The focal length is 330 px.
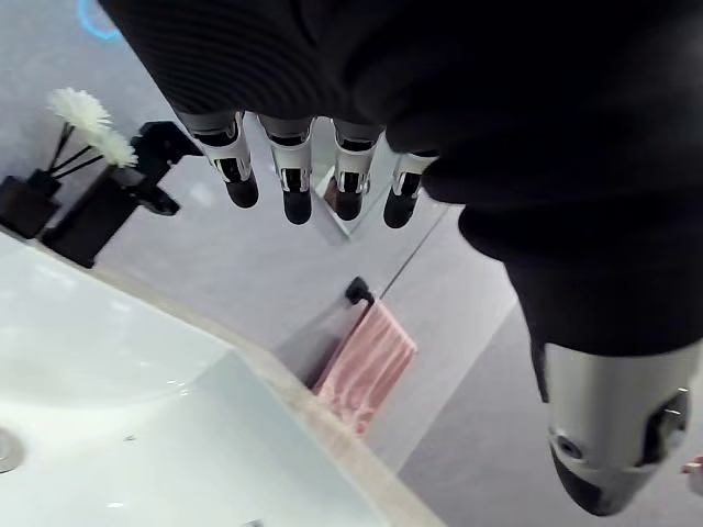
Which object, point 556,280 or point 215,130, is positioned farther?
point 215,130

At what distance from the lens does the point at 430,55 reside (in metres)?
0.046

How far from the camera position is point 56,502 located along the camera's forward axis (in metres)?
0.254

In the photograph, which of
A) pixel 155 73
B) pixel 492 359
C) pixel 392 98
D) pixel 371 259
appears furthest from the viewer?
pixel 492 359

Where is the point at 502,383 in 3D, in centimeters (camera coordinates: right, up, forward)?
(51.9, -41.1, 119.9)

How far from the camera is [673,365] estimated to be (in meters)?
0.058

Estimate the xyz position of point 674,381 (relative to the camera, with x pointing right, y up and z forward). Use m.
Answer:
(0.059, -0.021, 0.061)

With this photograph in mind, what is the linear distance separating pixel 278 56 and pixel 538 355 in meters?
0.084

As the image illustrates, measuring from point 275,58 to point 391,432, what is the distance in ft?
3.296

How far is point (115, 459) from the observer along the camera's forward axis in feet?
1.028

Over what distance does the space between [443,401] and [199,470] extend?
847 mm

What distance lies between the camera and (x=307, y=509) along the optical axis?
1.016 feet

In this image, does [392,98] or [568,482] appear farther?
[568,482]

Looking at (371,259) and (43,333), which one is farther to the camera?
(371,259)

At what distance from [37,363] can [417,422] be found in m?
0.921

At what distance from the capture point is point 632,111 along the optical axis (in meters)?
0.042

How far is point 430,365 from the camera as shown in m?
0.942

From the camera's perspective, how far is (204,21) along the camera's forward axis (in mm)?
61

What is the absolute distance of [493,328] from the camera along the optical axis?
1.109m

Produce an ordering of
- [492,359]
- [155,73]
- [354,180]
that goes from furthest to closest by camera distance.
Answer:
[492,359]
[354,180]
[155,73]

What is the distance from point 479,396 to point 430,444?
0.253 metres

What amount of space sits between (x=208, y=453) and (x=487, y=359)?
99.0 centimetres

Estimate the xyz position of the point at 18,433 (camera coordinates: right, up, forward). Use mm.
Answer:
(-286, -136, 267)
